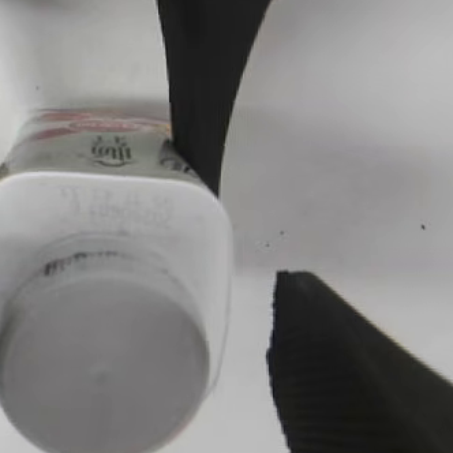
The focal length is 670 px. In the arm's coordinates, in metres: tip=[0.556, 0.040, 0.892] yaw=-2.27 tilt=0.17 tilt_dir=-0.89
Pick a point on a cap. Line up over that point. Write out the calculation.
Cap: at (98, 375)
Spot straight below the gripper: (122, 327)
Error right in the image ≈ -0.005 m
Error up in the image ≈ -0.005 m
Image right, in the arm's axes = (cos(yaw), sin(yaw)) = (cos(-2.27), sin(-2.27)) = (-0.644, -0.765)
Image up, in the arm's axes = (-sin(yaw), cos(yaw)) = (0.765, -0.644)
Move = error right × image right + error up × image up = -0.005 × (-0.644, -0.765) + (-0.005) × (0.765, -0.644) = (-0.001, 0.007) m
Goal = tip + move = (0.556, 0.040) + (-0.001, 0.007) = (0.555, 0.047) m
Distance to move = √((-0.001)² + 0.007²) = 0.007 m
Lined up to begin with (within 0.02 m)? 0.007 < 0.02, so yes
